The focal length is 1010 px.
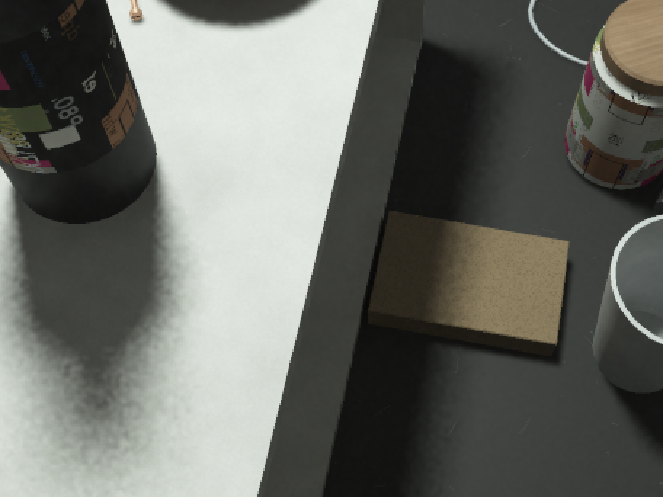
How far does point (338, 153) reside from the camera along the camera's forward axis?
427mm

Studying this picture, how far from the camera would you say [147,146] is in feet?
1.350

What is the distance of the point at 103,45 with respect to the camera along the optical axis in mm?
347

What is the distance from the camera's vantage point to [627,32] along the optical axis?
63.1 cm

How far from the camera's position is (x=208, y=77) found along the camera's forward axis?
0.446 m

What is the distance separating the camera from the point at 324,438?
63.8 centimetres

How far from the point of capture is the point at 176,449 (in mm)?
372

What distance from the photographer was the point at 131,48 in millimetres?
454
